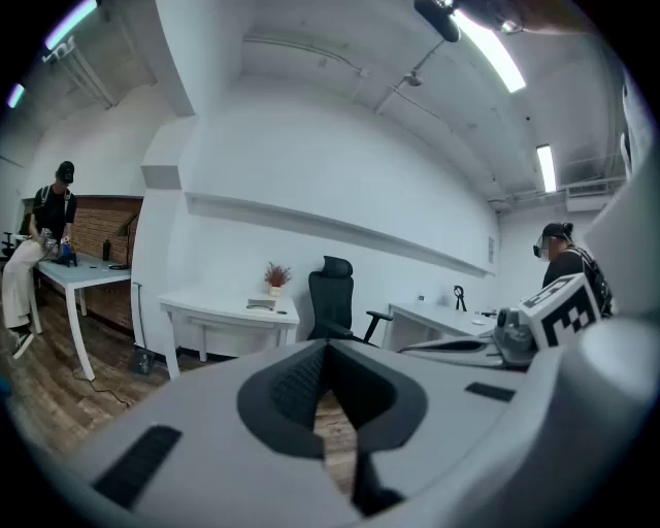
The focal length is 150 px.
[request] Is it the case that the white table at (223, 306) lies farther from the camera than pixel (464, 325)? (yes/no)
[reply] no
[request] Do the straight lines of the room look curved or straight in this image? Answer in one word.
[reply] Curved
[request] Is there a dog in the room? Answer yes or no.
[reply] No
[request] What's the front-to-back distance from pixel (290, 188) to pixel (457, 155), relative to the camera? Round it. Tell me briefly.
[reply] 0.6 metres farther.
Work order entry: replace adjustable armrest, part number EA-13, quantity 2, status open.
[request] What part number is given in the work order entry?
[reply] EA-13
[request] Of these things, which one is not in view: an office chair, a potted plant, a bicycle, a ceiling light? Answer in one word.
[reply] Bicycle
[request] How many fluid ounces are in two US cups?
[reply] Two US cups hold 16 US fluid ounces.
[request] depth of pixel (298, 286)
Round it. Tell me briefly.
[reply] Roughly 1.4 metres from the viewpoint.
